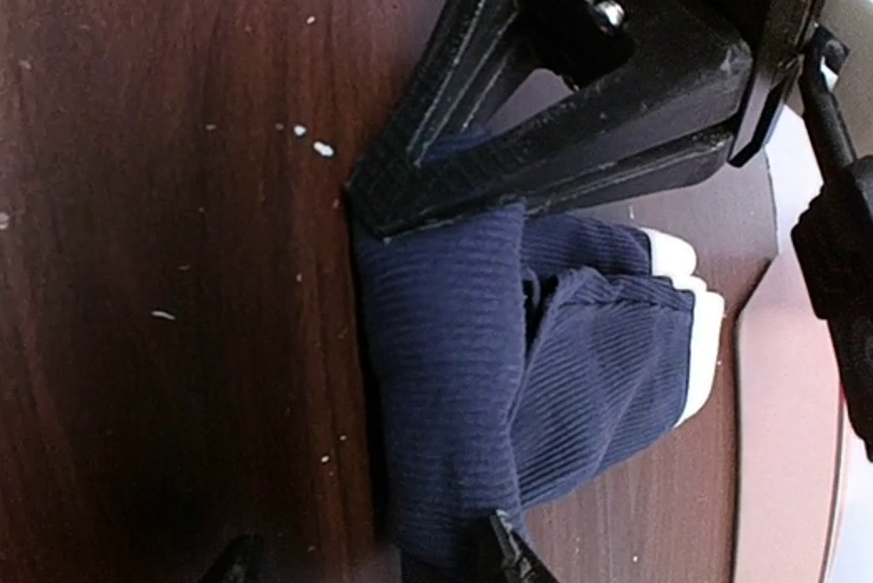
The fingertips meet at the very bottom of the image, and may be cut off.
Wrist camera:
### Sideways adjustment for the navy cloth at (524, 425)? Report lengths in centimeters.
I'd say 4.0 cm to the right.

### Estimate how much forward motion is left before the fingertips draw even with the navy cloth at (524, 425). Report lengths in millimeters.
52 mm ahead.

